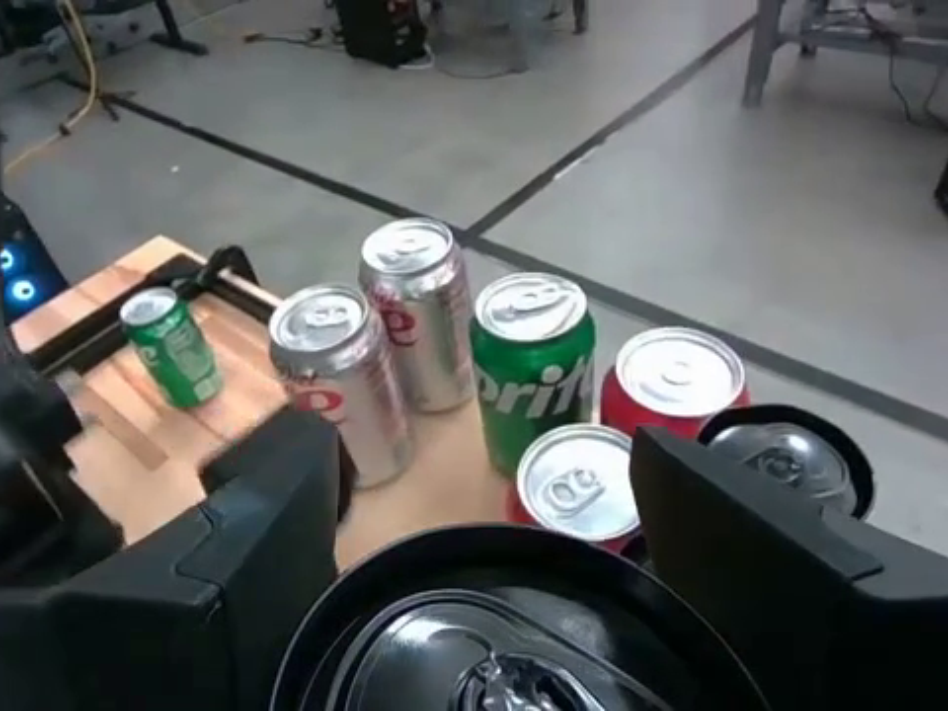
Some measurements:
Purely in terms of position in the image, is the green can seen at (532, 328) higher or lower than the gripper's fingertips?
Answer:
higher
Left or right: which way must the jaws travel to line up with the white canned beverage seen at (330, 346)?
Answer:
left
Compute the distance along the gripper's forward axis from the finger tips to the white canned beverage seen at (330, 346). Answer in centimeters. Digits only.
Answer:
23.4
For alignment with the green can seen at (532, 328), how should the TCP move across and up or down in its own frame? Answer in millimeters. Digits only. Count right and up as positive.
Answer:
[35, -51]
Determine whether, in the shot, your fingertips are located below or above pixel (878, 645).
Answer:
above
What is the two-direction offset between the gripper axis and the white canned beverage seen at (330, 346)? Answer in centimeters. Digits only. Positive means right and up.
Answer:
[-7.3, -6.7]
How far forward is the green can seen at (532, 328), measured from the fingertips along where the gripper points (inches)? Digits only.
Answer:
8.6
